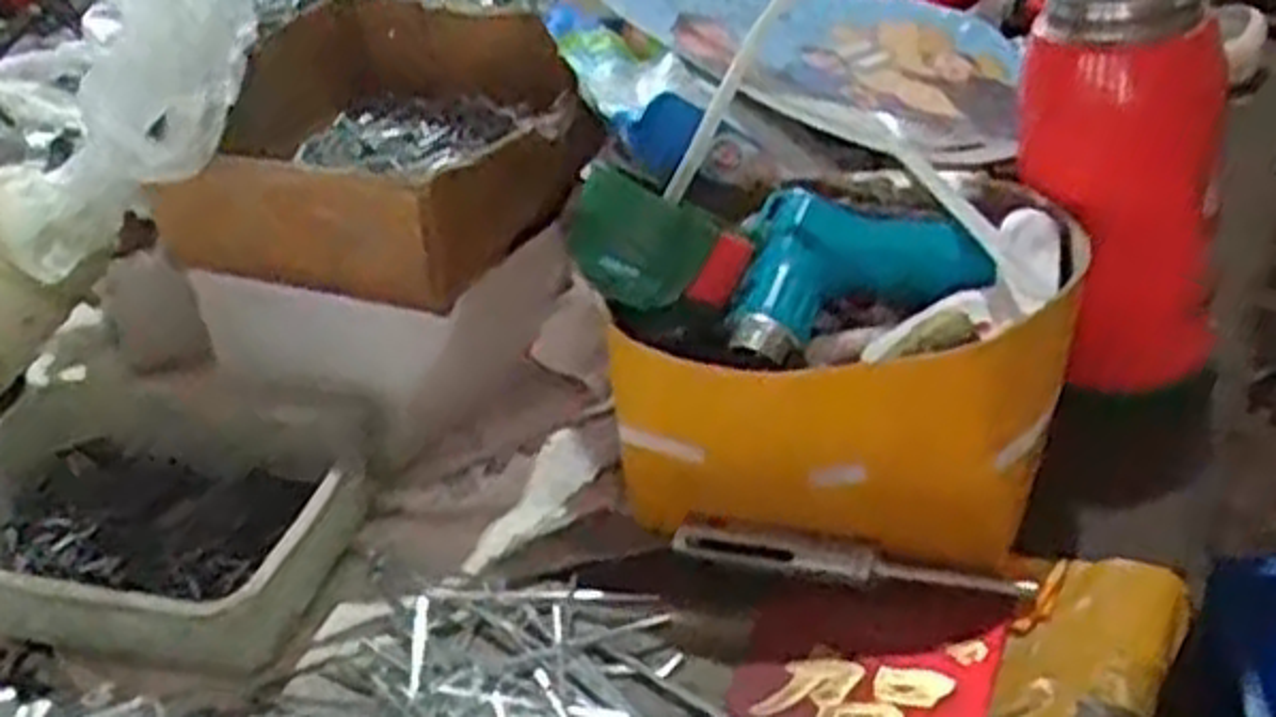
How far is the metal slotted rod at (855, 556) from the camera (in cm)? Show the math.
Edges: (673, 536), (1038, 590)
Actual span ~ 14.0 cm
Span in pixels = sqrt((1038 - 673)**2 + (590 - 536)**2) = 369 px
Focal length ~ 1340 px
Distance = focal length * actual span / span in pixels = 1340 * 14.0 / 369 = 50.8 cm
